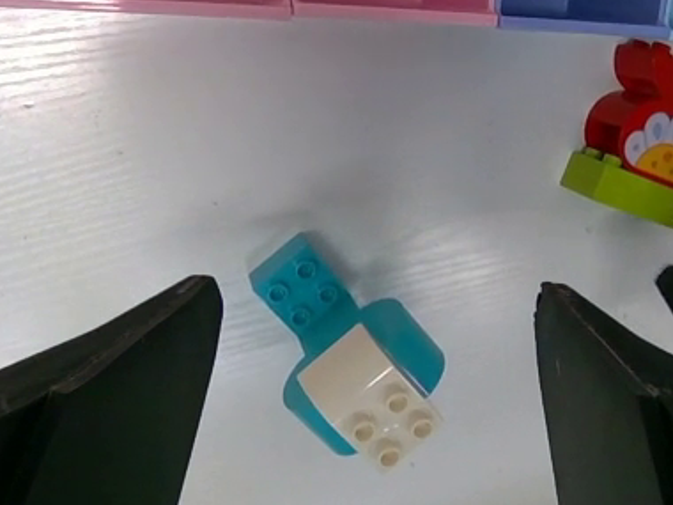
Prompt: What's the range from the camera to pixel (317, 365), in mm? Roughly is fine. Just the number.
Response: 261

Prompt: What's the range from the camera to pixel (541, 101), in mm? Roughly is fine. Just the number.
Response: 335

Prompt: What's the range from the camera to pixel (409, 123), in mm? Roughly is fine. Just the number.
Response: 324

